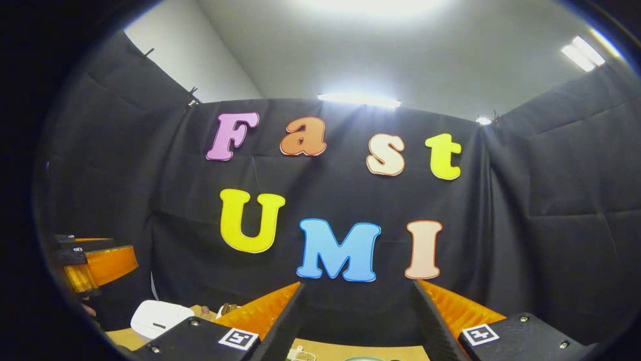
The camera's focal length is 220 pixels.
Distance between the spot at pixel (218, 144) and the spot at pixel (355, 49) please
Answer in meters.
2.007 meters
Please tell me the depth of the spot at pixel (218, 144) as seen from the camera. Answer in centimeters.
102.3 centimeters
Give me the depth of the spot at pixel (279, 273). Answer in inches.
32.4 inches
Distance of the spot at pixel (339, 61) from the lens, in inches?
88.4 inches
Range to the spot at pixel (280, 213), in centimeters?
90.7 centimeters
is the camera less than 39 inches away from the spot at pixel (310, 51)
Nope
